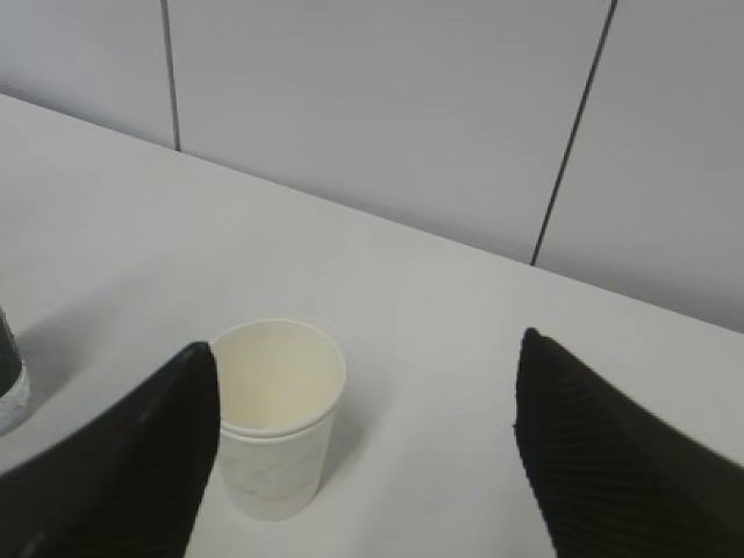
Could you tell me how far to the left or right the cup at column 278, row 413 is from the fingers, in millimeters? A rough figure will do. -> left: 48
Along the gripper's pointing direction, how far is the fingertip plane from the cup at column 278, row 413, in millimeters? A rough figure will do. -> 154
